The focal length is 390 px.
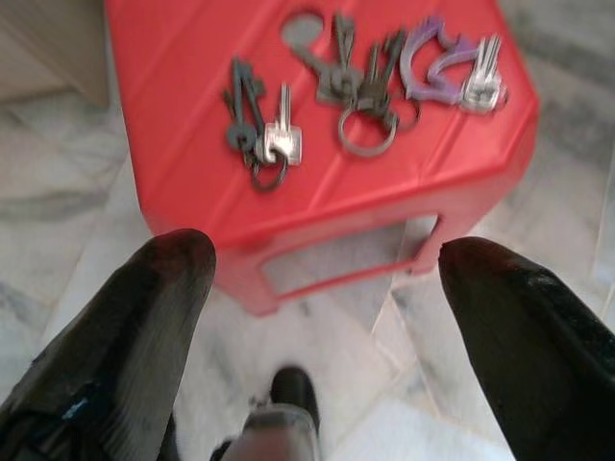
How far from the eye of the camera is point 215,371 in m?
0.64

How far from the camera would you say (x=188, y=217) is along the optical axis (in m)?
0.23

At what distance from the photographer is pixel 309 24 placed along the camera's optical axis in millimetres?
240

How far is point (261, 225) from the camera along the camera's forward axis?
0.22 metres

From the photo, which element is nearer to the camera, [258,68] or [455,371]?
[258,68]

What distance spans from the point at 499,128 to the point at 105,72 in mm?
820

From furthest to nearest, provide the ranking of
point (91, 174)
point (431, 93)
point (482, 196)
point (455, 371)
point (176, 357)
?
point (91, 174) > point (455, 371) > point (482, 196) > point (431, 93) > point (176, 357)

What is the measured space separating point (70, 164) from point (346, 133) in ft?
2.42

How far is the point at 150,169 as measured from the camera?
0.769 ft

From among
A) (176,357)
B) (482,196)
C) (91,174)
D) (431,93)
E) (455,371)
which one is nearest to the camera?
(176,357)

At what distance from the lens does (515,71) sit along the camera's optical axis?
0.22 meters

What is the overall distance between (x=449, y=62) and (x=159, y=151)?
179 mm

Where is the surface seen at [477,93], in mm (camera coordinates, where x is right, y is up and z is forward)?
(96, 74, 218)

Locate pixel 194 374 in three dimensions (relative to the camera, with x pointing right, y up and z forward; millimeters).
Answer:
(-187, -249, 643)

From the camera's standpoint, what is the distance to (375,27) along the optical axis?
23.4 centimetres

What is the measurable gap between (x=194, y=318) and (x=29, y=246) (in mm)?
799

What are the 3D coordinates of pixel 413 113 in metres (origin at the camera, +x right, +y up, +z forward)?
(0.061, 0.064, 0.222)

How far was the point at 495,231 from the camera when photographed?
0.64 m

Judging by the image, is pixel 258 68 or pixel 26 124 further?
pixel 26 124

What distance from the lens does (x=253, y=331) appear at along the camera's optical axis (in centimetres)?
64.6

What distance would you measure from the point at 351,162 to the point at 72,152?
75.4cm

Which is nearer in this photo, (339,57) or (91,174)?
(339,57)

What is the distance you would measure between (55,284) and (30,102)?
412mm
